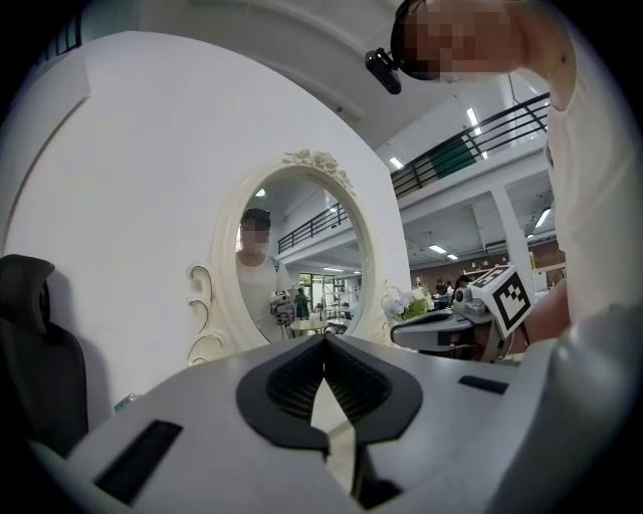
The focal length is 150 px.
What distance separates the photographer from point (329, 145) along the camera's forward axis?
0.60 m

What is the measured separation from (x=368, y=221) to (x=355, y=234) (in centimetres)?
7.6

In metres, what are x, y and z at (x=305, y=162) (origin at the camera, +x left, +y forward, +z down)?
(0.050, 0.444, -0.309)

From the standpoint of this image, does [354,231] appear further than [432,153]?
No

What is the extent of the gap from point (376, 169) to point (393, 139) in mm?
4183

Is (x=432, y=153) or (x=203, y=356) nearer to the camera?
(x=203, y=356)

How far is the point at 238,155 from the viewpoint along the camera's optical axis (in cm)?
34.6

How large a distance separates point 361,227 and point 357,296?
10.69 inches

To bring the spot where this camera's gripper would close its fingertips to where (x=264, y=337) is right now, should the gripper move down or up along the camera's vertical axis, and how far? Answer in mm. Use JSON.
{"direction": "down", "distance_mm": 117}

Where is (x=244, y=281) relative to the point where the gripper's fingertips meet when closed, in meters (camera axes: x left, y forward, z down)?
(0.171, 0.190, -0.001)

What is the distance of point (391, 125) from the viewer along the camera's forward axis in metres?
3.16

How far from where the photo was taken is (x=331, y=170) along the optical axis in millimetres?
503

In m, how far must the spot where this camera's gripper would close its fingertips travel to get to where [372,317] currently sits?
0.45

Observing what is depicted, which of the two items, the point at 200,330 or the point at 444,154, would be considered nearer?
the point at 200,330

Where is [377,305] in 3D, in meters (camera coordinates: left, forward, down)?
(-0.204, 0.521, 0.179)

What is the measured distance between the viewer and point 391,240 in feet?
2.43

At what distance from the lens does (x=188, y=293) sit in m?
0.23

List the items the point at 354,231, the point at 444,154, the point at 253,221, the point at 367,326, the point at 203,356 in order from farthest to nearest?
the point at 444,154
the point at 354,231
the point at 367,326
the point at 253,221
the point at 203,356

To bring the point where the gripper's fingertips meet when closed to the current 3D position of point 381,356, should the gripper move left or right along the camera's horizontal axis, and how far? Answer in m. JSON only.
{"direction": "right", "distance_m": 0.024}

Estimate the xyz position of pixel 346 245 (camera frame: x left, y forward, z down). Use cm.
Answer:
(-9.4, 56.8, -4.4)

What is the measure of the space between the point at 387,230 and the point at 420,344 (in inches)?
26.22

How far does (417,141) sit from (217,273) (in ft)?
17.98

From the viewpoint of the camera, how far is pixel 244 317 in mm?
263

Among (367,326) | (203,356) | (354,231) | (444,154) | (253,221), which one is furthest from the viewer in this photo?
(444,154)

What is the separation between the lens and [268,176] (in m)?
0.36

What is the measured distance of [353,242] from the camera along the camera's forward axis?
1.938ft

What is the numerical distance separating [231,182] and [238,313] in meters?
0.31
